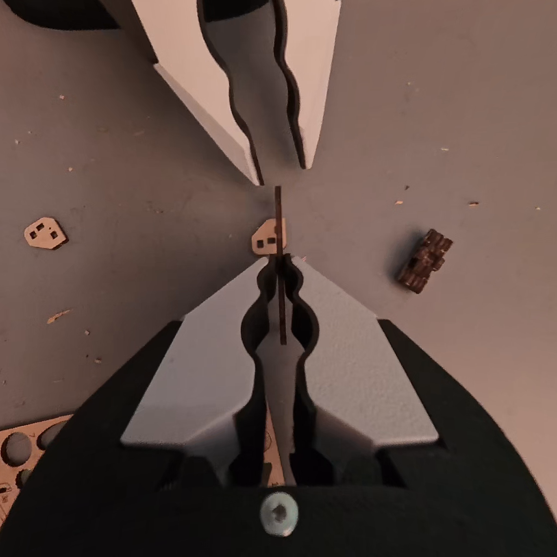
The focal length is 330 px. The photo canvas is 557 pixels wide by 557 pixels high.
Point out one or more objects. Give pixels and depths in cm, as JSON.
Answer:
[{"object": "grey table", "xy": [486, 149], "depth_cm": 17.5}]

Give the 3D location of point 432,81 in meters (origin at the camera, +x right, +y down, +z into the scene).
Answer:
(0.087, -0.110, 0.184)

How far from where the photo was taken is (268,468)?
0.154 meters

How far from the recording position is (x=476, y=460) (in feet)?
0.194

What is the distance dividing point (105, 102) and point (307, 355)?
20.0 centimetres

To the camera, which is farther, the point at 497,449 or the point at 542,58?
the point at 542,58

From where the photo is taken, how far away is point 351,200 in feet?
0.580

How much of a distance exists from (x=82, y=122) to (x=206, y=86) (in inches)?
4.42

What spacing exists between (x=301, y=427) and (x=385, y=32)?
0.719 ft

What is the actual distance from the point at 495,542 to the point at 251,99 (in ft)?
0.681

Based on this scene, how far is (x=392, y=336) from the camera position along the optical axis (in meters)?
0.089

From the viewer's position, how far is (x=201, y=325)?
9.4 centimetres

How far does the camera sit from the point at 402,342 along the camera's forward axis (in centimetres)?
8.7

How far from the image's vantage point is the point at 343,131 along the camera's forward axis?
0.184m

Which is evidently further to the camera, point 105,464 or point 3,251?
point 3,251

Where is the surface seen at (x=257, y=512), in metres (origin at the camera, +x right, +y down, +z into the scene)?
(-0.003, 0.036, 0.050)

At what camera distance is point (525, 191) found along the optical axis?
170 mm
